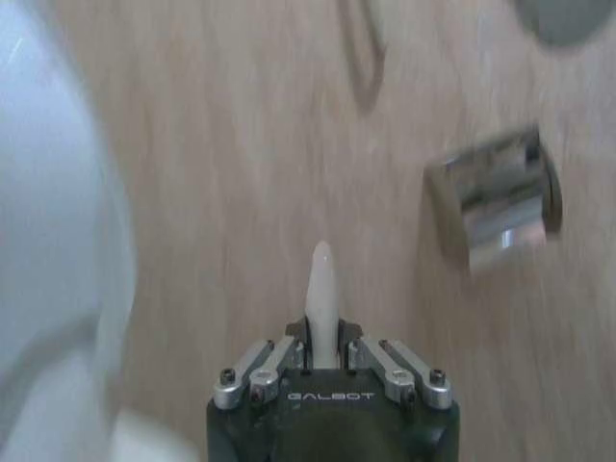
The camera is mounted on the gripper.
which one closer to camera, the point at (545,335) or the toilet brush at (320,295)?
The toilet brush at (320,295).
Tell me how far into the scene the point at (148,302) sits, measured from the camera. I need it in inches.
21in.
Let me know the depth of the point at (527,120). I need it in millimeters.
510mm.
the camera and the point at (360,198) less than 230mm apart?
No.
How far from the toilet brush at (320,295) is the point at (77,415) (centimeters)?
19cm.
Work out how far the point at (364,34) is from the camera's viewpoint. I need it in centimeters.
52cm.
